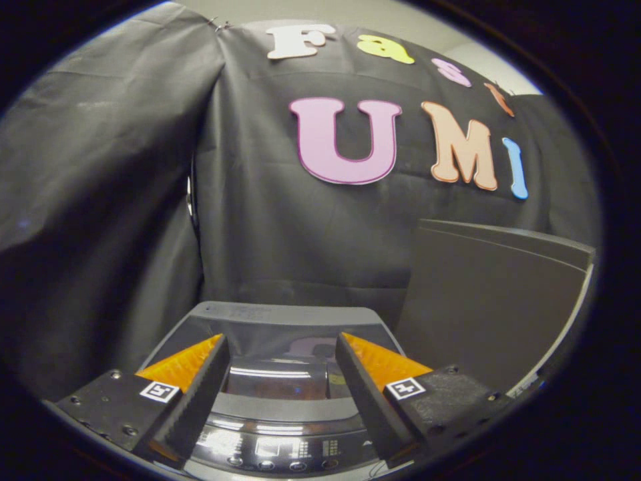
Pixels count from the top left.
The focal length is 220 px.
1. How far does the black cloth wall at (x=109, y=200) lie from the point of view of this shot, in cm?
The black cloth wall at (x=109, y=200) sits about 24.1 cm away.
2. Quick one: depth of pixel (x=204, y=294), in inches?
19.6 in or so.
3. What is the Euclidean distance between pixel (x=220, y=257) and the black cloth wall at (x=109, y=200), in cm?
roughly 30.4 cm
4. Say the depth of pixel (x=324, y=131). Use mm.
It's about 463 mm away.
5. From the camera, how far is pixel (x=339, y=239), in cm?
Approximately 51.0 cm.
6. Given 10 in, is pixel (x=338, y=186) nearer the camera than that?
No
